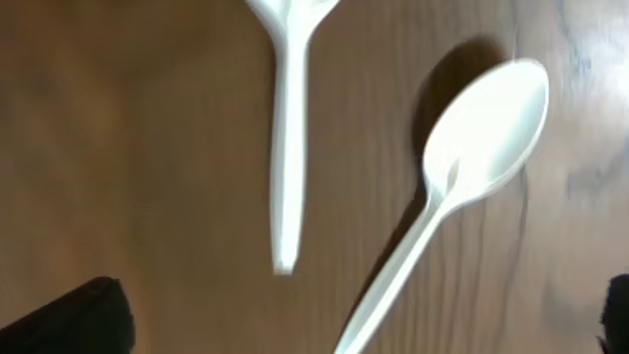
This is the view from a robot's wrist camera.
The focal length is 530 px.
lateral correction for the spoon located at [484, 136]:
right
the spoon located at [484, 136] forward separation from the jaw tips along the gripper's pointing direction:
0.11 metres
